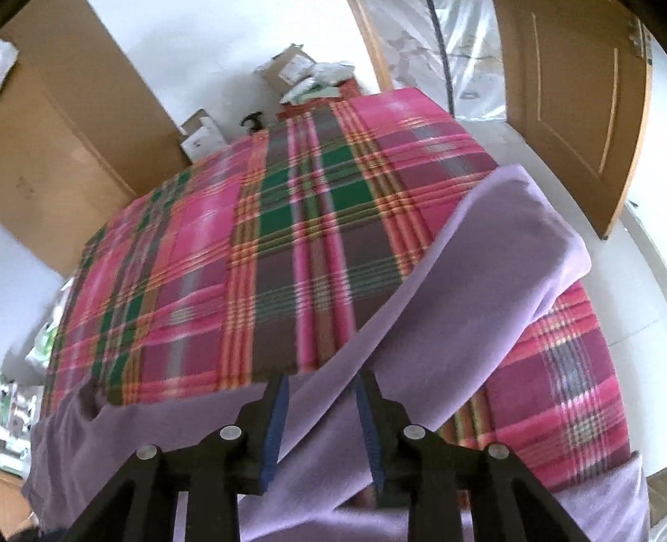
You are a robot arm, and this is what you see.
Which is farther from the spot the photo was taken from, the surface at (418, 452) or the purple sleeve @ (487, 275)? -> The purple sleeve @ (487, 275)
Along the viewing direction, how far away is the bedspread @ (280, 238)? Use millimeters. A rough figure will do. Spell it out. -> Two hundred forty-four millimetres
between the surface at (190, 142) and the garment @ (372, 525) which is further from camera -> The surface at (190, 142)
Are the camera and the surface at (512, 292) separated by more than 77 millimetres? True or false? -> True
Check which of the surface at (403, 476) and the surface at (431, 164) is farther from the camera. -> The surface at (431, 164)
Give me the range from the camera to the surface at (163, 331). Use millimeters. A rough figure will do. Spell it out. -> Two hundred thirty millimetres
